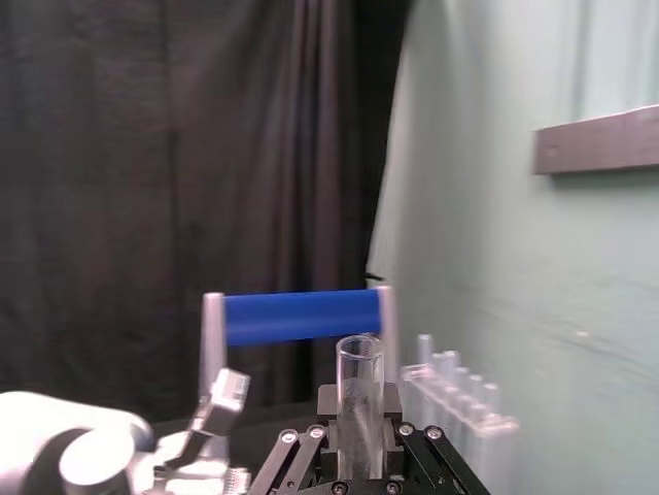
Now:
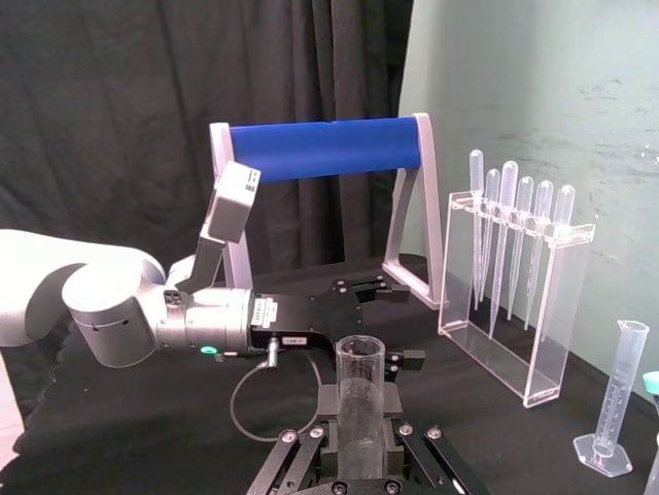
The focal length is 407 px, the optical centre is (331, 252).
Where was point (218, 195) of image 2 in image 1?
[213, 402]
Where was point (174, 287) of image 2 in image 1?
[163, 463]
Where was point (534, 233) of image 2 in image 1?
[469, 421]
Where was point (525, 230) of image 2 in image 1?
[461, 416]
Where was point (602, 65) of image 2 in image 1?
[535, 248]
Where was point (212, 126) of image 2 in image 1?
[209, 295]
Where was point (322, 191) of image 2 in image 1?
hidden
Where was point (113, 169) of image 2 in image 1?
[102, 287]
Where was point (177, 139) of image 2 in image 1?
[167, 265]
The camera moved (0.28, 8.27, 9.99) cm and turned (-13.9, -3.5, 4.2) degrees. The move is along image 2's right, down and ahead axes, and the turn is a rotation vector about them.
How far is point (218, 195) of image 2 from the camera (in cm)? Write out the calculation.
Match in image 1: (213, 402)
Lens distortion: small
Without the rotation = (213, 402) rotated by (13.9, 3.5, -4.2) degrees = (253, 302)
Parallax in y = 302 - 195 = 107 px
Pixels from centre = 302 - 252 = 50 px
Depth = (focal length * move down - pixels from centre * move ahead) / parallax = (407 * 8.27 - 50 * 9.99) / 107 = (3365.89 - 499.5) / 107 = 2866.39 / 107 = 26.8 cm
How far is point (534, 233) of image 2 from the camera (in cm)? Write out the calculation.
Match in image 1: (469, 421)
Lens distortion: small
Without the rotation = (469, 421) rotated by (13.9, 3.5, -4.2) degrees = (496, 306)
Parallax in y = 306 - 233 = 73 px
Pixels from centre = 306 - 252 = 54 px
Depth = (focal length * move down - pixels from centre * move ahead) / parallax = (407 * 8.27 - 54 * 9.99) / 73 = (3365.89 - 539.46) / 73 = 2826.43 / 73 = 38.7 cm
